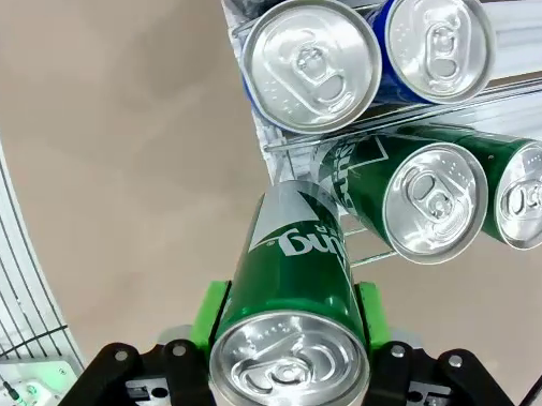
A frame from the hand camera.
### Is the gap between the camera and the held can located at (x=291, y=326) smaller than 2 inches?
No

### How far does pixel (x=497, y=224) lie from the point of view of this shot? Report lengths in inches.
Around 6.1 inches

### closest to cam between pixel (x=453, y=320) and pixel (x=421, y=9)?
Pixel (x=421, y=9)

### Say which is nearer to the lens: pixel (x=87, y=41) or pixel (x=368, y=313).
Pixel (x=368, y=313)

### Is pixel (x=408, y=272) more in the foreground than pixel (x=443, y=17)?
No

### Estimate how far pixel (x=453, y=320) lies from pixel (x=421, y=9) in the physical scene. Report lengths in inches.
Around 11.8 inches

